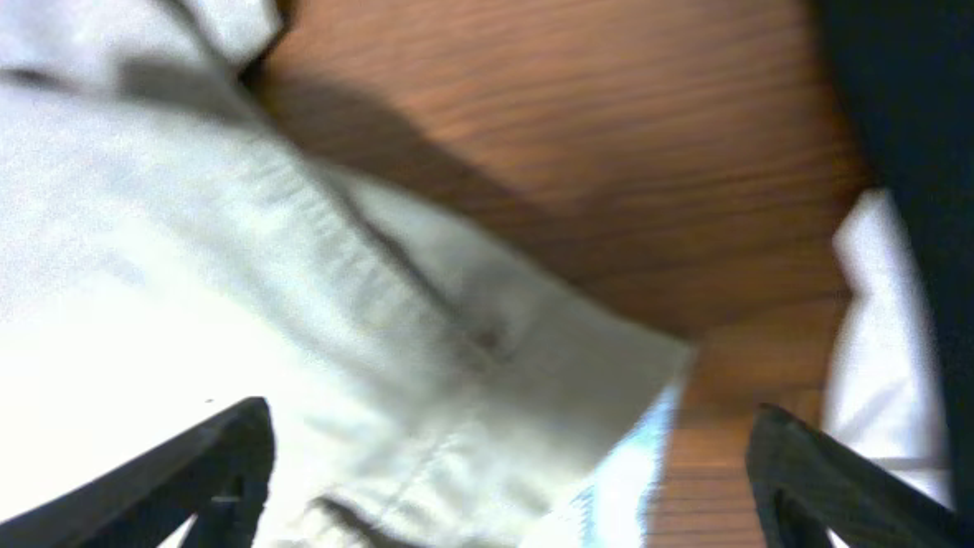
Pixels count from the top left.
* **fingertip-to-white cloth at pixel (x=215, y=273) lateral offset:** left: 84 millimeters
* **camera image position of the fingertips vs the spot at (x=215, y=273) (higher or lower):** lower
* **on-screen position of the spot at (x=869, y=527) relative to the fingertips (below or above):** below
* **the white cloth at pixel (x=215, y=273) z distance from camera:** 152 millimeters
